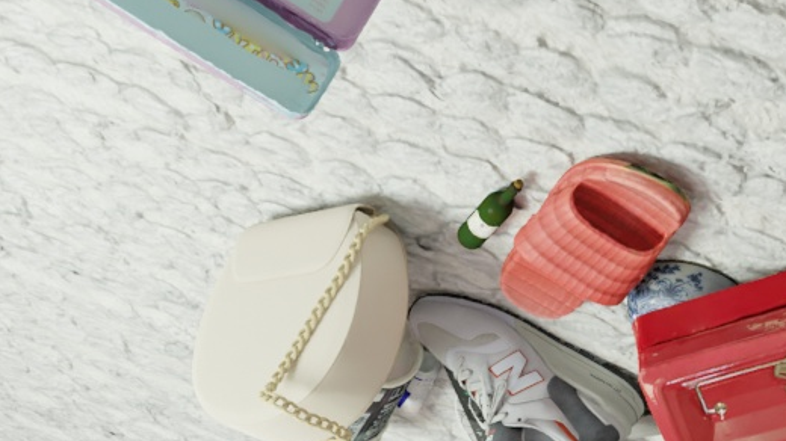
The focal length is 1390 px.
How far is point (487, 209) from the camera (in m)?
1.119
